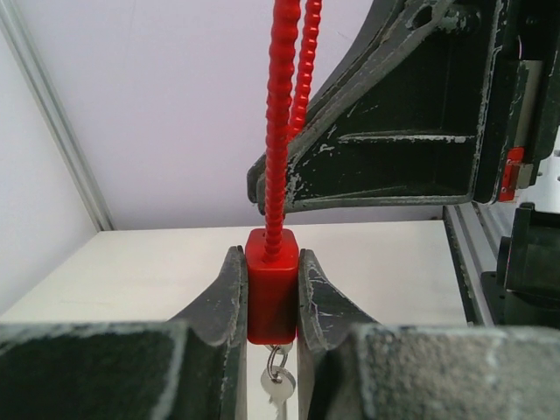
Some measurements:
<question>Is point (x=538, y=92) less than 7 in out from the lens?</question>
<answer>Yes</answer>
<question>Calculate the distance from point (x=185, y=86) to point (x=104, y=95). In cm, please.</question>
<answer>Roughly 16.6 cm</answer>
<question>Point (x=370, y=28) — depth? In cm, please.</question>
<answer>Roughly 14.4 cm</answer>
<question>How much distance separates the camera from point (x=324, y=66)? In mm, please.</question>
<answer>Roughly 602 mm</answer>
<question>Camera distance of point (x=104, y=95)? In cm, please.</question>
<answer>Roughly 70.6 cm</answer>
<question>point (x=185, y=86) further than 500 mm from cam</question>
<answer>Yes</answer>
